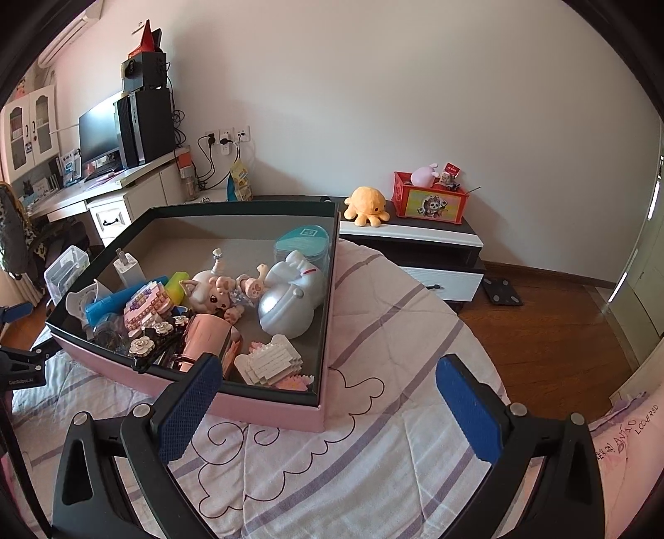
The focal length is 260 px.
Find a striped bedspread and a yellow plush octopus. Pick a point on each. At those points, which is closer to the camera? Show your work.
Striped bedspread: at (393, 467), depth ≈ 12.7 cm
Yellow plush octopus: at (365, 205), depth ≈ 98.6 cm
Comparison: 12.7 < 98.6
Closer to the camera: striped bedspread
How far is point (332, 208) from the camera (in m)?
0.292
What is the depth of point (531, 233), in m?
1.252
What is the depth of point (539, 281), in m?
1.400
